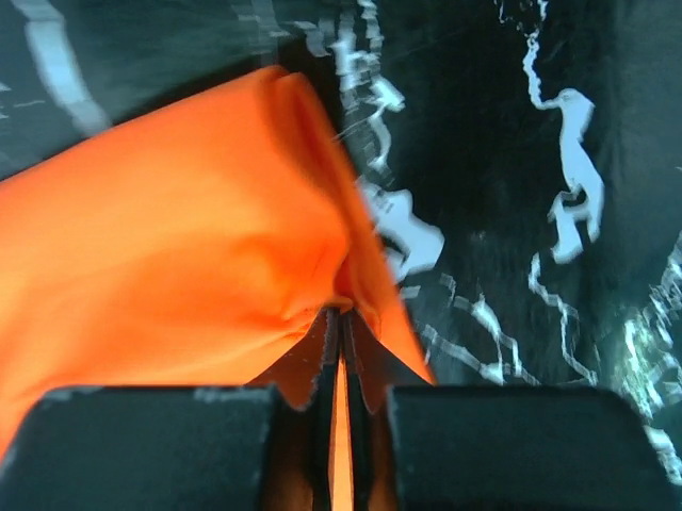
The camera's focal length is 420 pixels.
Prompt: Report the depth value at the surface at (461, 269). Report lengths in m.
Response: approximately 0.141 meters

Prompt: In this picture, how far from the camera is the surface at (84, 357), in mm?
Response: approximately 171 millimeters

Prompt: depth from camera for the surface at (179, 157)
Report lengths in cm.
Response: approximately 12.6 centimeters

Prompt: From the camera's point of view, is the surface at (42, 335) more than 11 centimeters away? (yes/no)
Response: yes

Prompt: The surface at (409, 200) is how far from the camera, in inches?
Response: approximately 5.1 inches

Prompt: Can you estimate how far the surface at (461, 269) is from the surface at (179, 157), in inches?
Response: approximately 3.8 inches

